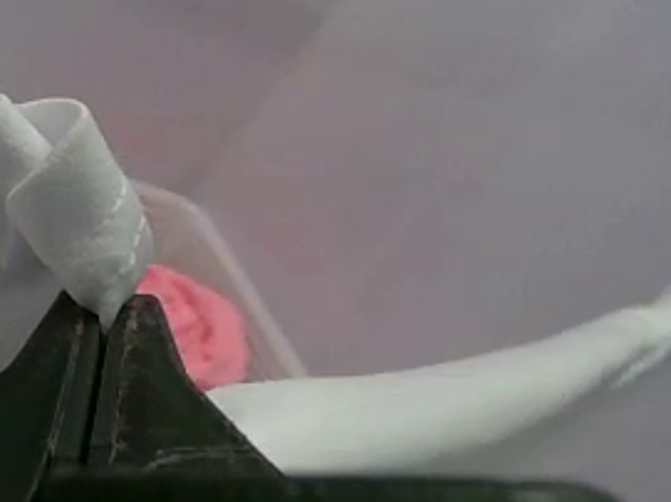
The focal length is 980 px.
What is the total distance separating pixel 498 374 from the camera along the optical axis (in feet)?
1.03

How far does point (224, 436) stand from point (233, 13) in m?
0.97

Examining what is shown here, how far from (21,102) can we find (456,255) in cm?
46.0

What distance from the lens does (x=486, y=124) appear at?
100.0cm

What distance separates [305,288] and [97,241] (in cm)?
96.5

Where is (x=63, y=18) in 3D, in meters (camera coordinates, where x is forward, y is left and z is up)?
(0.883, 0.256, 0.220)

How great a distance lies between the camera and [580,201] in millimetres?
943

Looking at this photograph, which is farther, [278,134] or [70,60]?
[278,134]

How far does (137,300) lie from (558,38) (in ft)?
2.92

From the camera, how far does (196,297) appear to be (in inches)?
41.21

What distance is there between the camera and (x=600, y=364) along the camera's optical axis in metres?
0.33

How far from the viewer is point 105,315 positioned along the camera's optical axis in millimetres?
129

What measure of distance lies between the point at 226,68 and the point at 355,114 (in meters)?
0.15

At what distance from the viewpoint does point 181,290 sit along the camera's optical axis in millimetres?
1036

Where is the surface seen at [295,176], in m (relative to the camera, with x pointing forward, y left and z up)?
(1.123, 0.048, 0.085)

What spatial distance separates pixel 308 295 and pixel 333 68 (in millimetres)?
257

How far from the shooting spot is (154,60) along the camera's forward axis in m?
1.00

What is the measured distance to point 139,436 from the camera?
8.7 centimetres

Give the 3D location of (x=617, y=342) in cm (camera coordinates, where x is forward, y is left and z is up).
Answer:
(33.2, -8.7, -2.9)
